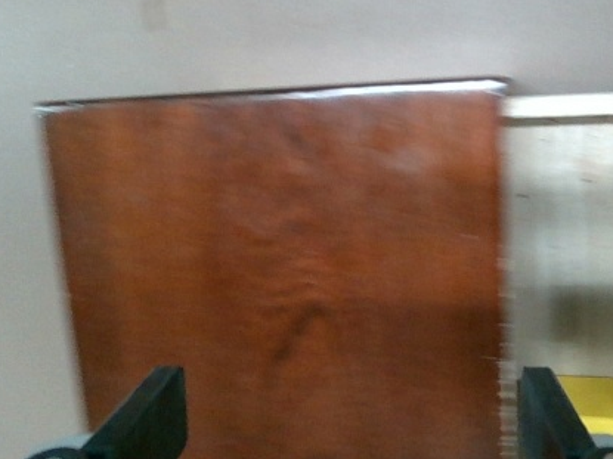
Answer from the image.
Projected onto the approach axis, the distance from the fingertips to the box at 282,284 comes to 14.0 cm.
The side-to-side move that centers the gripper on the box at 282,284 is 4.6 cm left.
